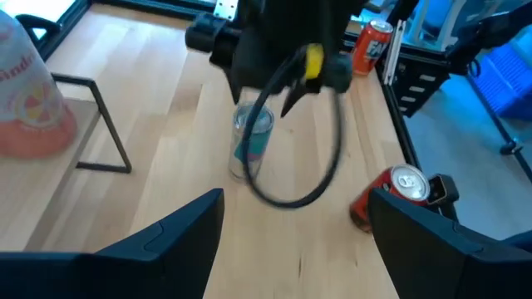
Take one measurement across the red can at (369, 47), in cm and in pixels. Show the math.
Real span ≈ 6.3 cm
Endpoints: (357, 39), (380, 54)
Apparent span = √((380 − 357)² + (54 − 39)²) = 27 px
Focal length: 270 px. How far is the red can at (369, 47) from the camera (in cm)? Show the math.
Depth = focal length × real span / apparent span = 270 × 6.3 / 27 = 63.0 cm
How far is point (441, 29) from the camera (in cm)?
168.6
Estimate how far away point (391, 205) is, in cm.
8.6
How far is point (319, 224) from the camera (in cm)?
42.5
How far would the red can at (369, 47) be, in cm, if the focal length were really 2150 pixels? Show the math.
Depth = focal length × real span / apparent span = 2150 × 6.3 / 27 = 501.7 cm
